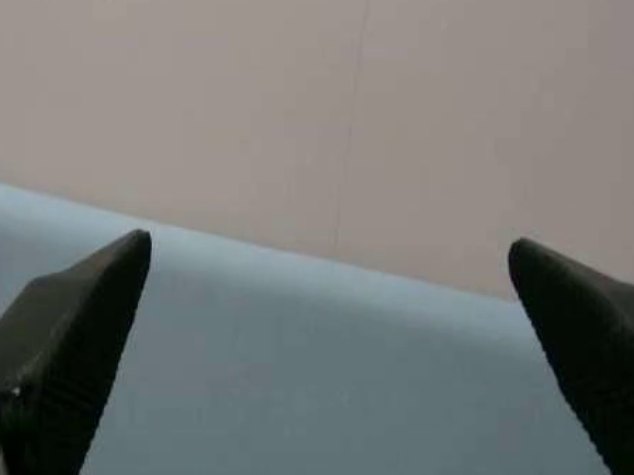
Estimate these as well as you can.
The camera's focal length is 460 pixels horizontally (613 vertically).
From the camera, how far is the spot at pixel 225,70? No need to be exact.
77 cm
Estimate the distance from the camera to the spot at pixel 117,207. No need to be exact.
78 cm
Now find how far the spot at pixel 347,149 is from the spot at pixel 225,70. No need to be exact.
23 cm
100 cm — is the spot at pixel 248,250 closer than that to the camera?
yes
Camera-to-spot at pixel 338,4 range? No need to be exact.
77 cm
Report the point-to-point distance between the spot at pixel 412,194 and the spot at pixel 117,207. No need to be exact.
51 cm
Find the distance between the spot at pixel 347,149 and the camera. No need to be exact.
79 cm
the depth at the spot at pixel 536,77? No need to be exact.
79 cm
